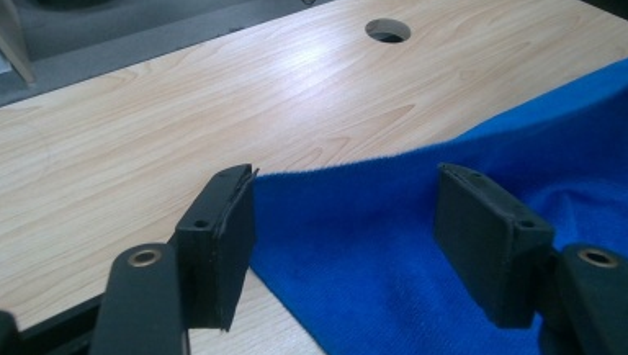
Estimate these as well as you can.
Question: Camera-to-pixel column 80, row 323 range? I need it in centimetres.
Answer: 6.0

Question: Estimate the true distance between pixel column 157, row 221 and pixel column 80, row 323. I need it in centimetres.
Answer: 18.4

Question: Could you estimate how much farther pixel column 41, row 74 is from the camera than pixel column 157, row 221? I need it in centimetres.
Answer: 98.6

Question: Is the camera more than 50 cm away from pixel column 411, row 242?
Answer: No

Question: Please determine whether pixel column 347, row 149 is closer to the camera than pixel column 56, row 84.
Answer: Yes

Question: Distance of pixel column 411, row 242 relative to pixel column 347, row 149? I need it in centimetres.
Answer: 9.1

Question: Distance from camera to pixel column 5, row 300: does it exceed 50 cm?
Answer: No

Question: distance pixel column 41, row 74 and pixel column 56, row 84
I need it in centimetres.
Answer: 8.9

